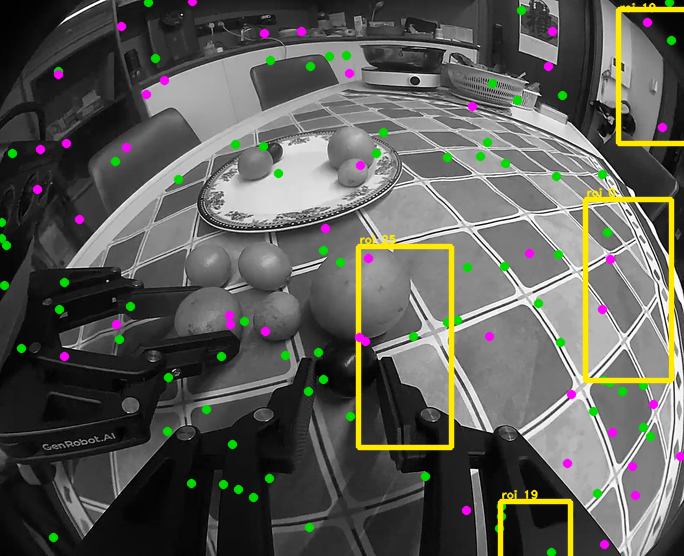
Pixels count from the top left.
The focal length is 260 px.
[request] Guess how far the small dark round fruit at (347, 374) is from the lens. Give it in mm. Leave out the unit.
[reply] 106
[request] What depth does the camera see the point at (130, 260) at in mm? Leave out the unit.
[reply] 218
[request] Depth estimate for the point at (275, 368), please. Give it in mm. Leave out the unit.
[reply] 139
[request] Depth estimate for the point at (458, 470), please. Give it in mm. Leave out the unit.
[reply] 52
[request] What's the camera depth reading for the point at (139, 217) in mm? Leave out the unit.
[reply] 274
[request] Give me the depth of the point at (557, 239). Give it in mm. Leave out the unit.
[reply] 184
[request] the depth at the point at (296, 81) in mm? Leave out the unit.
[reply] 716
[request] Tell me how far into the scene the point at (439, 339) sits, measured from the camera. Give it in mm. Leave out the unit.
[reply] 141
